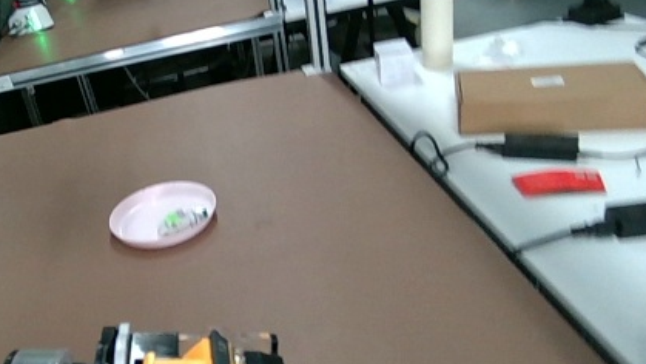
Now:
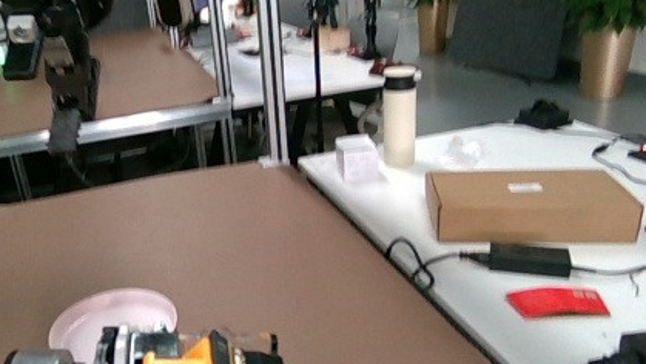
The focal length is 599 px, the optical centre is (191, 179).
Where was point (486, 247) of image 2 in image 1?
[501, 137]
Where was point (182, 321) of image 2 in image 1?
[221, 207]
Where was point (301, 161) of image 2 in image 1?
[343, 68]
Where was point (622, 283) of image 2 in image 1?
[626, 164]
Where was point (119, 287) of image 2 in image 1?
[169, 180]
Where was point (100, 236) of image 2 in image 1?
[155, 141]
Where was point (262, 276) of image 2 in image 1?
[294, 169]
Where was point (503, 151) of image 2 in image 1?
[543, 50]
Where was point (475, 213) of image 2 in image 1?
[494, 107]
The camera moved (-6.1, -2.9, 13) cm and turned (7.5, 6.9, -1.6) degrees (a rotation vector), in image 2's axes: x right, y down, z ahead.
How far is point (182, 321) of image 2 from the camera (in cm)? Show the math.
In image 1: (221, 207)
Lens distortion: small
With the camera's turn undone = (221, 207) rotated by (-7.5, -6.9, 1.6) degrees = (147, 287)
Disparity in x = 147 − 182 = -35 px
Pixels from centre = 147 − 191 = -44 px
Depth = (focal length × move right − pixels from centre × move ahead) ÷ disparity = (599 × (-6.1) − (-44) × 13) ÷ (-35) = (-3653.9 − (-572)) ÷ (-35) = -3081.9 ÷ (-35) = 88.1 cm
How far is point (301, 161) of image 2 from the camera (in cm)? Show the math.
In image 1: (343, 68)
Lens distortion: small
With the camera's turn undone = (343, 68) rotated by (-7.5, -6.9, 1.6) degrees = (268, 152)
Disparity in x = 268 − 301 = -33 px
Pixels from centre = 268 − 191 = 77 px
Depth = (focal length × move right − pixels from centre × move ahead) ÷ disparity = (599 × (-6.1) − 77 × 13) ÷ (-33) = (-3653.9 − 1001) ÷ (-33) = -4654.9 ÷ (-33) = 141.1 cm
